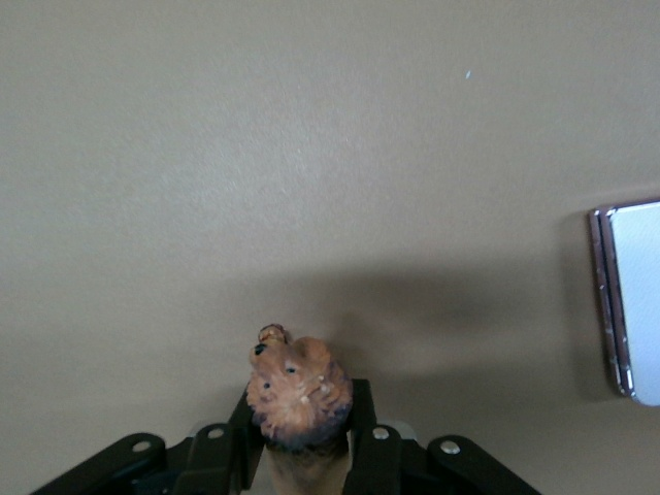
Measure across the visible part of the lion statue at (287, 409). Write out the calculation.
Actual size ≈ 3.2 cm
Edge pixels: (251, 409), (351, 409)
Size in pixels = 351 − 251 = 100 px
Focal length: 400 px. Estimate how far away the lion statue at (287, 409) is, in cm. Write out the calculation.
Depth = focal length × actual size ÷ size in pixels = 400 × 3.2 ÷ 100 = 12.8 cm
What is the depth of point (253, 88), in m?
0.175
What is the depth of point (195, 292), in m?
0.183
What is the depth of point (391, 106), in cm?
17.4
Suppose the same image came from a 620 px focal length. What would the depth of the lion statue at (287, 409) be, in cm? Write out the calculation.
Depth = focal length × actual size ÷ size in pixels = 620 × 3.2 ÷ 100 = 19.8 cm
